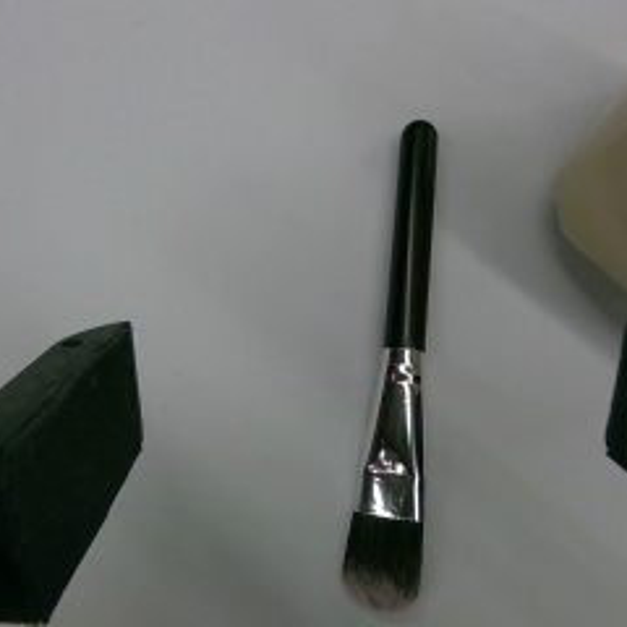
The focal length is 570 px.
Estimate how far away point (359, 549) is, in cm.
14.7
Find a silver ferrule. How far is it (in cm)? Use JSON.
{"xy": [390, 492], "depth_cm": 15.0}
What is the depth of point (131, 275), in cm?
16.6
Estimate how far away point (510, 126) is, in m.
0.187
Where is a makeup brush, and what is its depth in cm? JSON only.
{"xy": [382, 555], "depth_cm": 14.5}
